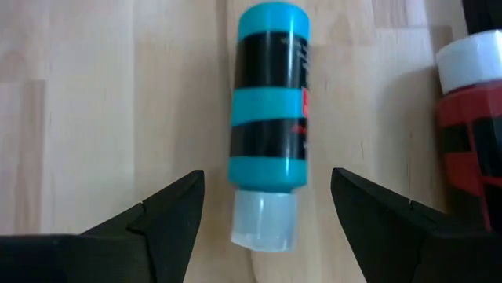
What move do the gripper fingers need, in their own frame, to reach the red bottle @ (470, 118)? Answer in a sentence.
Seen from the gripper's frame, the fingertips reach the red bottle @ (470, 118) by moving 86 mm right, 26 mm up and 12 mm forward.
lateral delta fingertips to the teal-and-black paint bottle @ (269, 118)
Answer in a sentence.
I need to move sideways to line up with the teal-and-black paint bottle @ (269, 118), and the move is 3 mm left.
